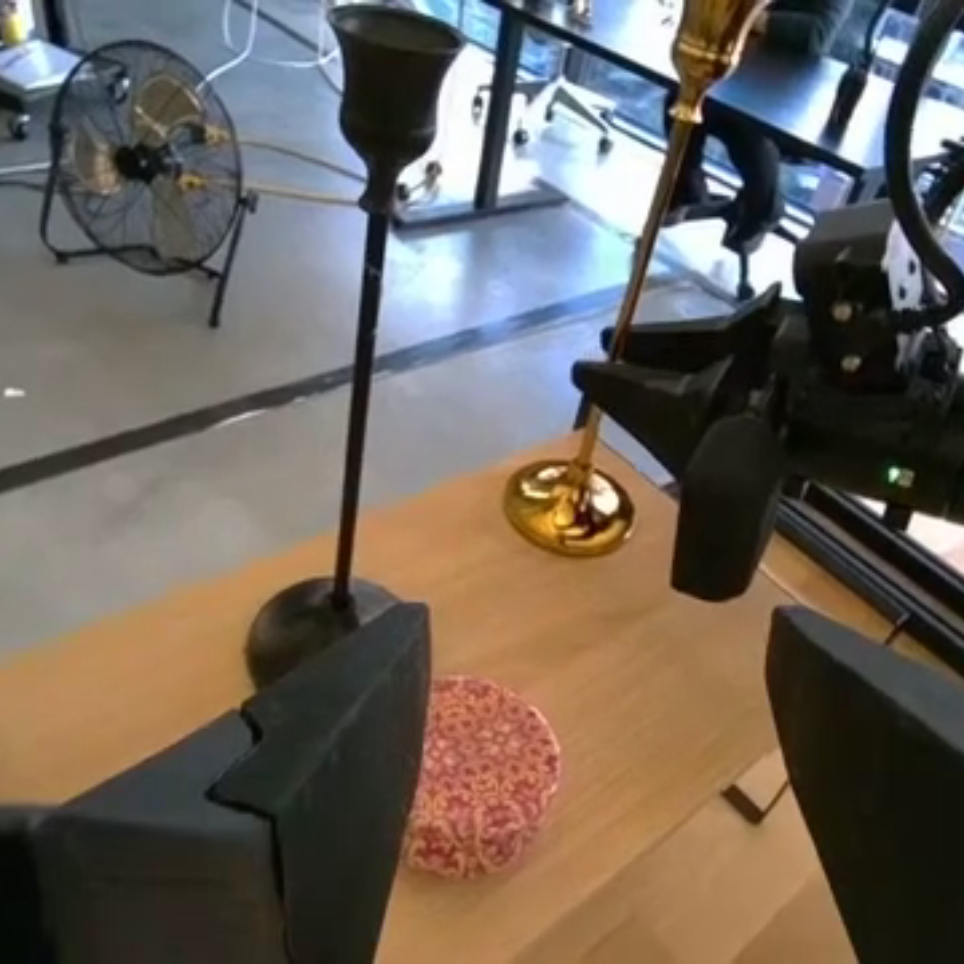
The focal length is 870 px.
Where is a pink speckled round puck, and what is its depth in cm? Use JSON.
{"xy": [494, 753], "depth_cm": 27.9}
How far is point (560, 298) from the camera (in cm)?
263.9
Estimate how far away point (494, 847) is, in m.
0.264
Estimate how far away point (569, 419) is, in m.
2.183
